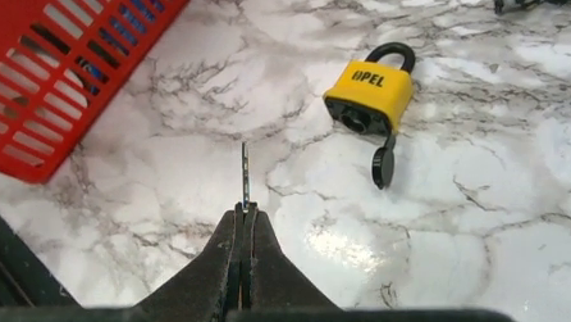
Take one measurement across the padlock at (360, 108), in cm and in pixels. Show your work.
Actual size ≈ 4.8 cm
Opposite edges: (324, 99), (400, 118)
Size in pixels = √((400 - 324)² + (118 - 99)²) = 78 px
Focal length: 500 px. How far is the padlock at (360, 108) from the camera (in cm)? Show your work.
Distance from the camera = focal length × actual size / size in pixels = 500 × 4.8 / 78 = 30.8 cm
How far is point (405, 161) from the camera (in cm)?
30.4
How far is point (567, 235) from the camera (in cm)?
23.9
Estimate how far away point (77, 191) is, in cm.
45.6
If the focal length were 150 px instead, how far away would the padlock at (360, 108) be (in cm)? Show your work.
Distance from the camera = focal length × actual size / size in pixels = 150 × 4.8 / 78 = 9.2 cm
